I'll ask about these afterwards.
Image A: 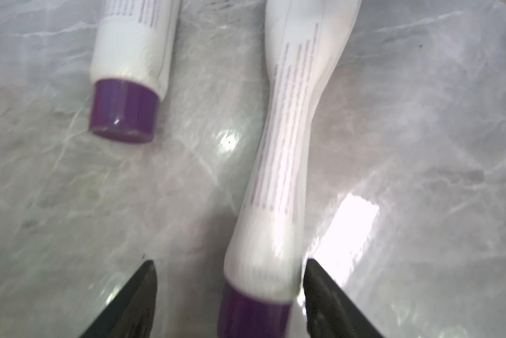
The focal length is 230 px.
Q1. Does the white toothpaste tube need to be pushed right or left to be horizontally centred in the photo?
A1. Right.

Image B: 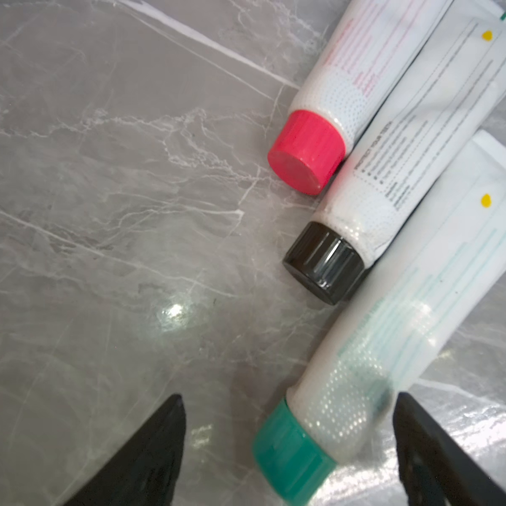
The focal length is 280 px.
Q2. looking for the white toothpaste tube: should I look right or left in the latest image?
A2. Right.

